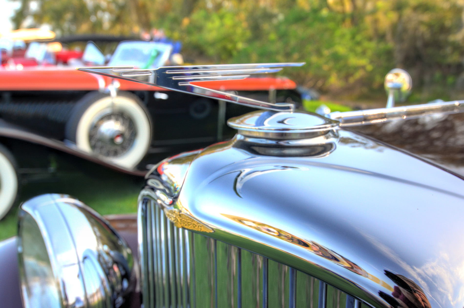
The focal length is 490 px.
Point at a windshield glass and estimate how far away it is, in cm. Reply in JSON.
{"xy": [141, 54], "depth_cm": 426.3}
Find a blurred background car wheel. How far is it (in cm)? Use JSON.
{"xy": [111, 127], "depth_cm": 409.3}
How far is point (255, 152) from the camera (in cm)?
139.4
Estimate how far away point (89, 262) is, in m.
1.579
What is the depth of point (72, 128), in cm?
402.1
